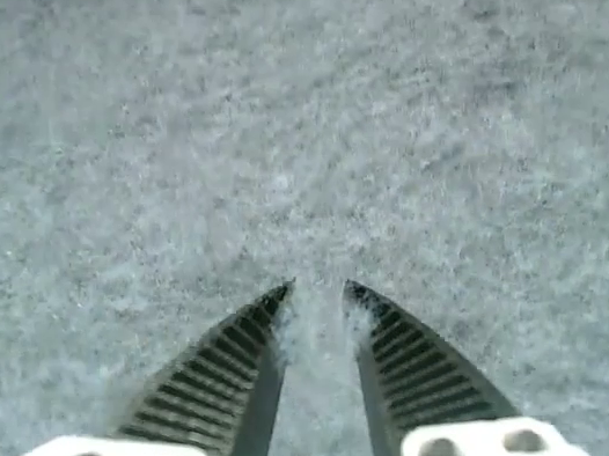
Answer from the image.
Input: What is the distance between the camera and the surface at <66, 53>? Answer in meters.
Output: About 0.251 m
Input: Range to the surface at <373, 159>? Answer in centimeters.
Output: About 20.3 cm
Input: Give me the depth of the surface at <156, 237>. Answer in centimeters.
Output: About 20.8 cm
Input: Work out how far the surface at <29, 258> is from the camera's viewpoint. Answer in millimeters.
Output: About 216 mm
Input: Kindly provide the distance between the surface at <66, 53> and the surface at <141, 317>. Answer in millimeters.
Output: About 137 mm
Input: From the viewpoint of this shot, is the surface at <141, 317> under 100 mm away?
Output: No
